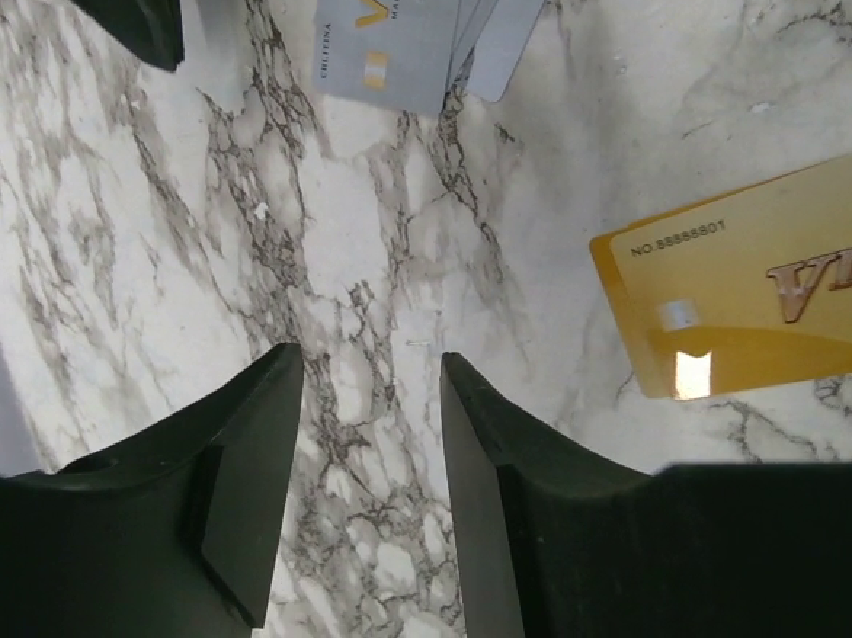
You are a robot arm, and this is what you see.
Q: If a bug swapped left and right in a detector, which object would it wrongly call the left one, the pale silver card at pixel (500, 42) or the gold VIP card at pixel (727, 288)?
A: the gold VIP card
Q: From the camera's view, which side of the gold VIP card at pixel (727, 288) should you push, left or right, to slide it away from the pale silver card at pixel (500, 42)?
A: left
